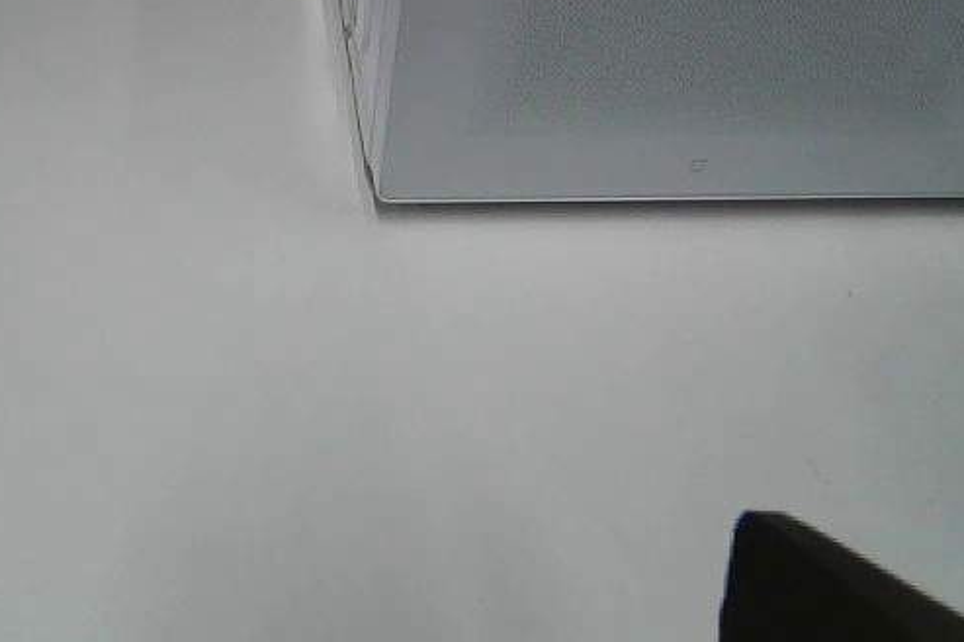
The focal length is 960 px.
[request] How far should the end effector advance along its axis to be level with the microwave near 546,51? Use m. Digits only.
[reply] 0.382
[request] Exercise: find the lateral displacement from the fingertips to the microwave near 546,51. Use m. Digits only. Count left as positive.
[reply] -0.103
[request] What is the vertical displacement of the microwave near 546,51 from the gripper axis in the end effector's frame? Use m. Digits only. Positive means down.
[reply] -0.034
